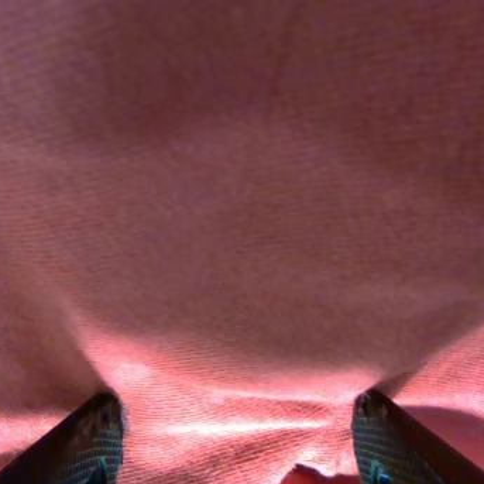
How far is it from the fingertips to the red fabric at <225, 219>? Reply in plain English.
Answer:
Distance from the claw tips to the red fabric at <225, 219> is estimated at 0.045 m.
